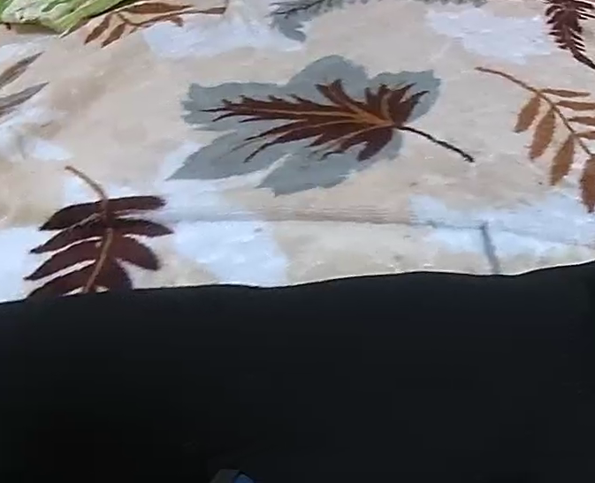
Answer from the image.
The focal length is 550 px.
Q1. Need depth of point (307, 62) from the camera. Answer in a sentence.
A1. It's roughly 331 millimetres from the lens.

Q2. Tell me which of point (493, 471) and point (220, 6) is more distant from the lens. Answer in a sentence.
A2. The farther one is point (220, 6).

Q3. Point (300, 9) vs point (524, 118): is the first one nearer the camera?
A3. Nope.

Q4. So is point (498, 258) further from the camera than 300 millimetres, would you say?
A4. Nope.

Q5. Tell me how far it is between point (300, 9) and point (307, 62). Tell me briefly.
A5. roughly 79 millimetres

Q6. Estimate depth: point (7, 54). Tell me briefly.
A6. About 344 millimetres from the camera.

